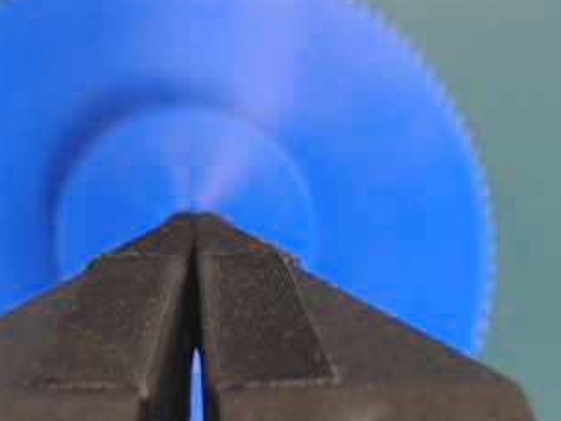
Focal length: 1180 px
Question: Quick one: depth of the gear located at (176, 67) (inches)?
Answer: about 11.8 inches

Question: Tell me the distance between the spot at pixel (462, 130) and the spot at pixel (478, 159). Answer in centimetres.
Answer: about 1.4 centimetres

